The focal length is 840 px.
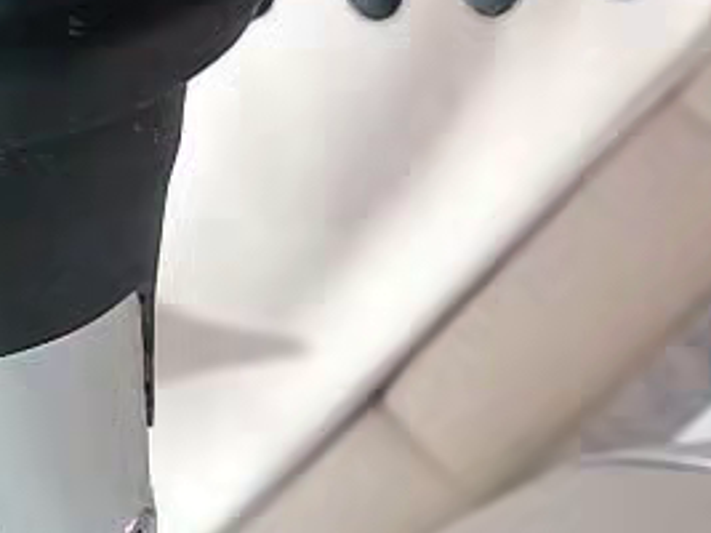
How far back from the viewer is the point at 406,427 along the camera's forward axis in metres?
0.446

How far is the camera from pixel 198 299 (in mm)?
356

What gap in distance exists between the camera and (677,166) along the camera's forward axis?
1.320 ft

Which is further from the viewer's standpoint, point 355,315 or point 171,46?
point 355,315

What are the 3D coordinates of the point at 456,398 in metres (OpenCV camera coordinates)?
(0.053, 0.068, 0.439)

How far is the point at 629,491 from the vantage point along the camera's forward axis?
4.28 inches

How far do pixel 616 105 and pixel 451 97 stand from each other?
86 millimetres

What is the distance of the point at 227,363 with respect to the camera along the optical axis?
0.386 meters

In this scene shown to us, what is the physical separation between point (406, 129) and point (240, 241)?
0.271 ft

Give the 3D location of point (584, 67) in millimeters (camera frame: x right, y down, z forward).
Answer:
(101, -87, 361)

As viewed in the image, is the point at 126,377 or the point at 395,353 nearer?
the point at 126,377

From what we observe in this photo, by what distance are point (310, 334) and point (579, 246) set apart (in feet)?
0.461

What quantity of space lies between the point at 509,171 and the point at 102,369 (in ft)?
1.035

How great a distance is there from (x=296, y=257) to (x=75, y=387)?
0.926 feet

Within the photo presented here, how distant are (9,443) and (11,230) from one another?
24mm

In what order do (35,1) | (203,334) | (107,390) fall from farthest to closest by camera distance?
1. (203,334)
2. (107,390)
3. (35,1)

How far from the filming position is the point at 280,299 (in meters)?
0.375

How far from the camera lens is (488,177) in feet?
1.237

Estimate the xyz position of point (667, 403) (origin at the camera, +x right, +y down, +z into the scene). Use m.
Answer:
(0.232, 0.101, 0.626)

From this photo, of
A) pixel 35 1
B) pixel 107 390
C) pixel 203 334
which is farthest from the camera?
pixel 203 334

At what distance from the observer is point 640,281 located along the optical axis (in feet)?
1.360

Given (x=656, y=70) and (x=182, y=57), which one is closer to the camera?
(x=182, y=57)

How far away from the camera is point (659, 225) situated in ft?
1.339
